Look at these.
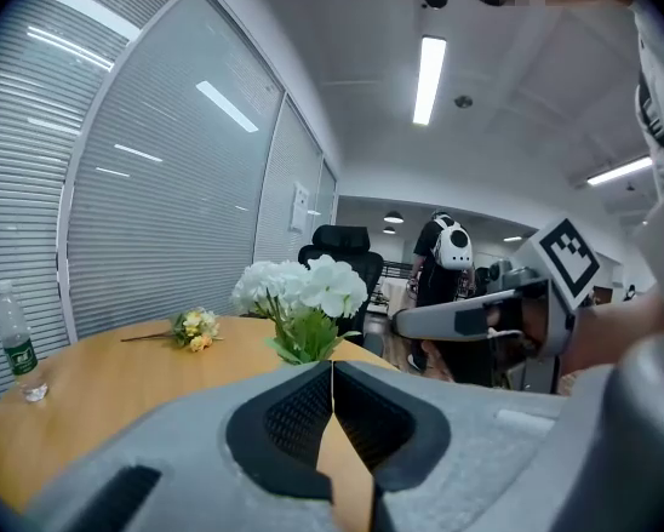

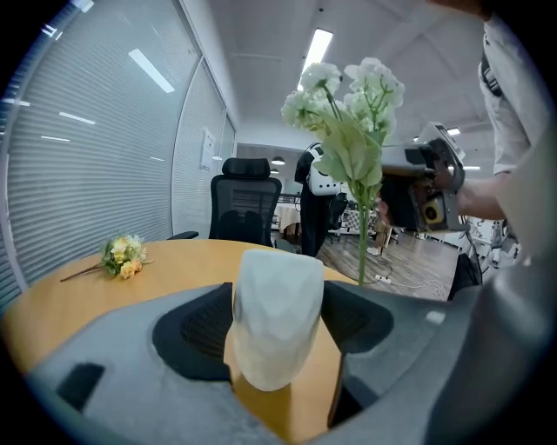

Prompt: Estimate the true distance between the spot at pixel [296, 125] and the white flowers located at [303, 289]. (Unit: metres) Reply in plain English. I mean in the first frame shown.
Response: Roughly 1.97m in a straight line.

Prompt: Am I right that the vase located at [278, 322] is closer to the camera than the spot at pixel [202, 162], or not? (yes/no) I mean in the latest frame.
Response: Yes

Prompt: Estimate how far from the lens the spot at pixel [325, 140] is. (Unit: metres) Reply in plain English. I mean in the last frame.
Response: 0.12m or so.

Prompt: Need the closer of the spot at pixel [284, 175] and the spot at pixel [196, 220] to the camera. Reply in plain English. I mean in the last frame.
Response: The spot at pixel [196, 220] is nearer the lens.

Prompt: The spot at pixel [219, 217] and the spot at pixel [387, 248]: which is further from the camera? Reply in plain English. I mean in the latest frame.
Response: The spot at pixel [387, 248] is more distant.

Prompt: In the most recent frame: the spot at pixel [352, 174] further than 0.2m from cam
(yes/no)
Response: No

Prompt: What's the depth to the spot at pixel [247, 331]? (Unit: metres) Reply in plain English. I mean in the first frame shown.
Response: Approximately 0.62m.

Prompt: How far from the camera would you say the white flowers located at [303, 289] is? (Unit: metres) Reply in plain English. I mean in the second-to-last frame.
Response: Roughly 0.14m.

